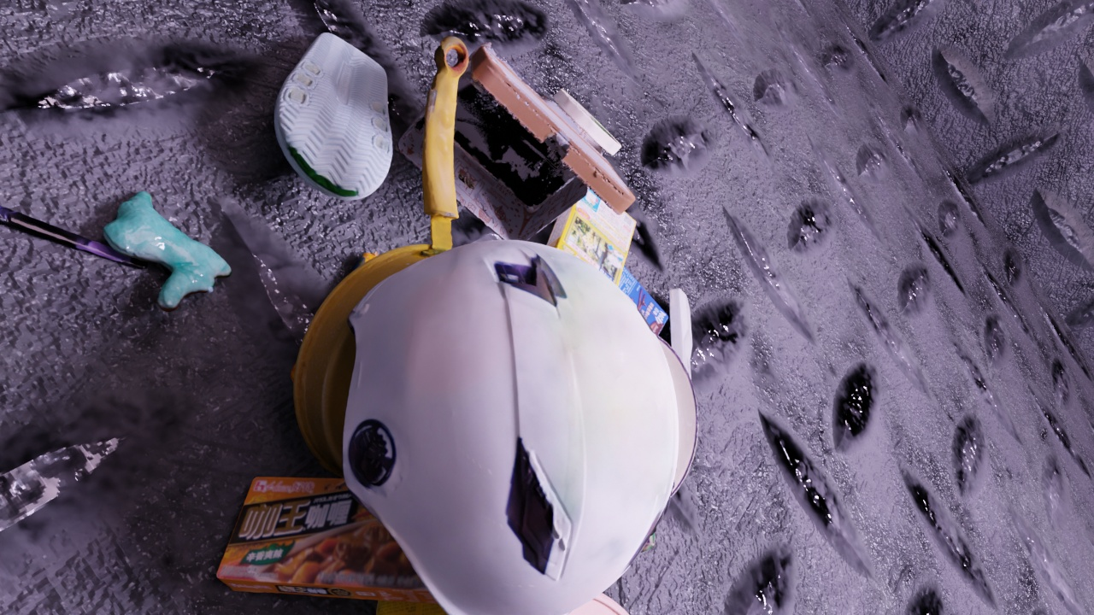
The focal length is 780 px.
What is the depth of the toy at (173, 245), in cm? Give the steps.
Endpoints: (124, 201), (210, 291)
Real span ≈ 9.3 cm
Span in the image = sqrt((210 - 124)^2 + (291 - 201)^2) = 124 px
Depth = focal length * real span / span in the image = 780 * 9.3 / 124 = 58.5 cm
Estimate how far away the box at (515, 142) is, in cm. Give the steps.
Endpoints: (468, 62), (633, 203)
Real span ≈ 21.2 cm
Span in the image = sqrt((633 - 468)^2 + (203 - 62)^2) = 217 px
Depth = focal length * real span / span in the image = 780 * 21.2 / 217 = 76.2 cm
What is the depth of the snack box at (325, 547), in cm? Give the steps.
Endpoints: (217, 576), (427, 590)
Real span ≈ 14.1 cm
Span in the image = sqrt((427 - 217)^2 + (590 - 576)^2) = 210 px
Depth = focal length * real span / span in the image = 780 * 14.1 / 210 = 52.4 cm
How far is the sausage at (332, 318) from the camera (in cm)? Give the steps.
Endpoints: (364, 253), (319, 397)
Real span ≈ 12.9 cm
Span in the image = sqrt((364 - 319)^2 + (397 - 253)^2) = 151 px
Depth = focal length * real span / span in the image = 780 * 12.9 / 151 = 66.6 cm
